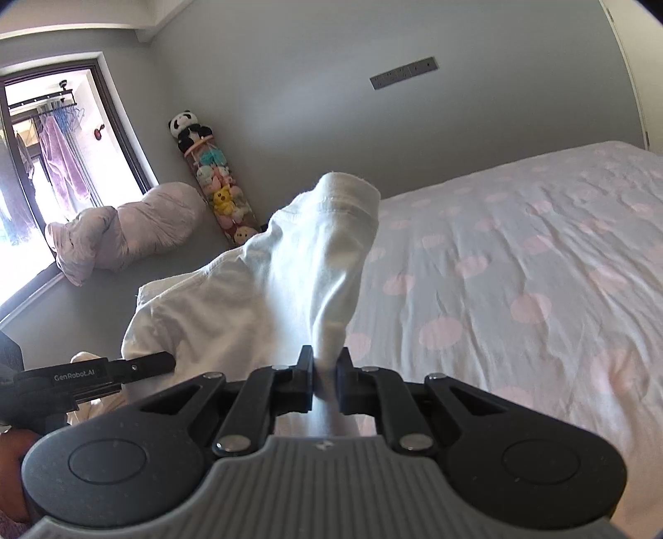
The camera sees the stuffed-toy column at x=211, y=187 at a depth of 1.99 m.
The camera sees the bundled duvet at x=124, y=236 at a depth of 1.35 m.
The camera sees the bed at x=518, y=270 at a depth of 0.46 m.
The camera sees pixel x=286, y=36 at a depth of 1.52 m.
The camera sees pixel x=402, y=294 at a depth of 0.56 m.
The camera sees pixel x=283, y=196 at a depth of 2.12 m.
